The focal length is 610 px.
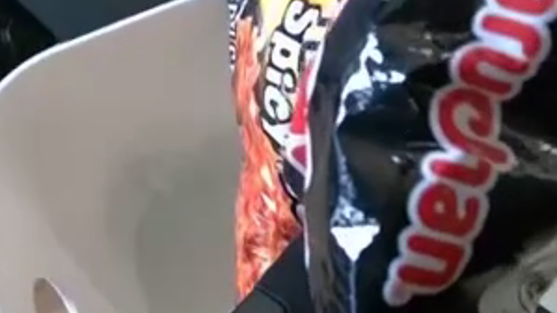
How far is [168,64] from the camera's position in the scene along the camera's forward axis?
0.474 feet

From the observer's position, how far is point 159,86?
152 mm

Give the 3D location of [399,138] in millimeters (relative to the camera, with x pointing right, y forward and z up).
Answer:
(12, 60, 2)

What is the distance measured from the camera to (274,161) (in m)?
0.100

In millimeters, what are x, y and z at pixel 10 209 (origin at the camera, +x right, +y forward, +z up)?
(-57, 133, -11)

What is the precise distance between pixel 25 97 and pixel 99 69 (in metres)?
0.016

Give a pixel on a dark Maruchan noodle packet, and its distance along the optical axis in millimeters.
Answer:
[500,118], 59 millimeters

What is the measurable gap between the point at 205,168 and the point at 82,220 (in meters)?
0.045

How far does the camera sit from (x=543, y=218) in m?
0.059

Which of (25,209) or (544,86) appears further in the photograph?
(25,209)

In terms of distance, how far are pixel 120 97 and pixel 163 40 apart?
21 millimetres

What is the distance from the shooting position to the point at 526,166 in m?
0.059

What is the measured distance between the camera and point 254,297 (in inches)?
2.87

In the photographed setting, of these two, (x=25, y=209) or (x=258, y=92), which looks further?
(x=25, y=209)

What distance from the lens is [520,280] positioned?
0.203 ft

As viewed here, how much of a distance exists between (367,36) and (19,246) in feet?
0.330

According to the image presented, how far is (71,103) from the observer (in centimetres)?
13.9
